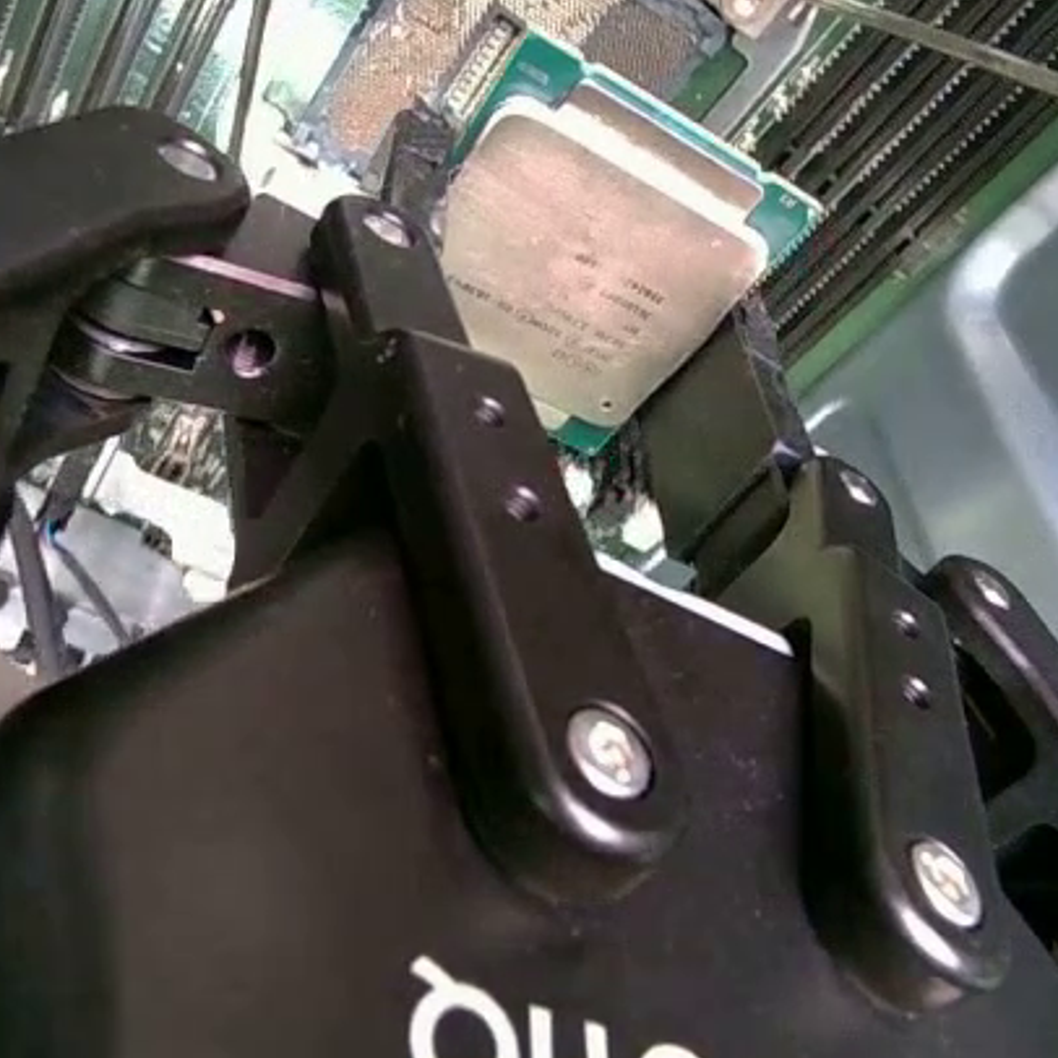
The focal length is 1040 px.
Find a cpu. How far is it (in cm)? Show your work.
Position in the image: (605, 256)
Edge pixels: (474, 116), (708, 339)
Size in pixels = √((708 - 474)² + (339 - 116)²) = 323 px
Physical size ≈ 4.7 cm
Depth = focal length × physical size / size in pixels = 1040 × 4.7 / 323 = 15.1 cm
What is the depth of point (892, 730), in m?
0.086
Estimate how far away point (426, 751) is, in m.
0.069
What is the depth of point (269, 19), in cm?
16.8
